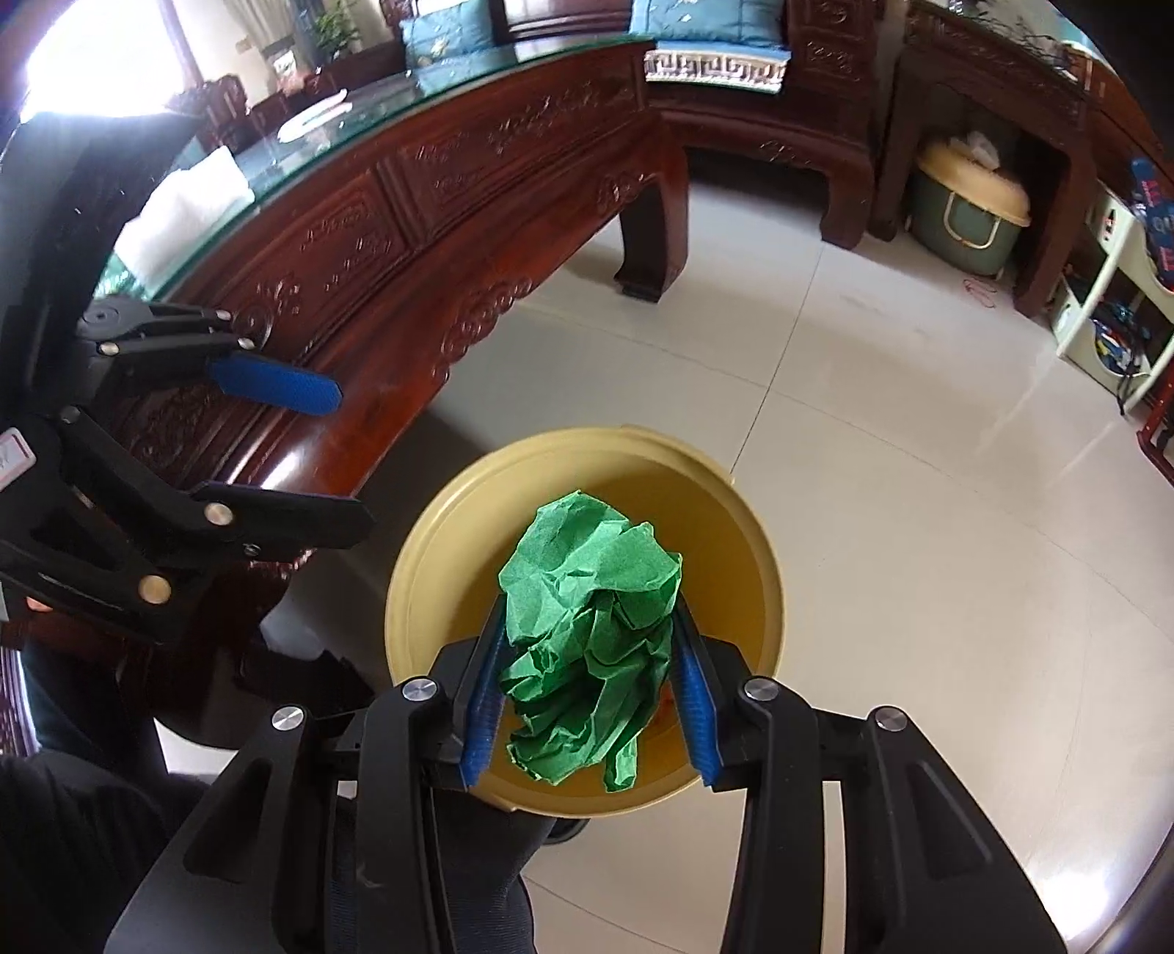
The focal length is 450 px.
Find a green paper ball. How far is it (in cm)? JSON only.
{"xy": [588, 646], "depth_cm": 9.2}
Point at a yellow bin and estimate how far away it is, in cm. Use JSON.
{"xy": [756, 558], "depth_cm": 29.7}
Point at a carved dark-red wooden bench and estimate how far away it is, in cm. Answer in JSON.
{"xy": [412, 213], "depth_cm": 31.4}
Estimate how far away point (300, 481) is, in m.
0.319
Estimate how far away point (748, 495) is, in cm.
60.6
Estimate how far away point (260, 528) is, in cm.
9.3
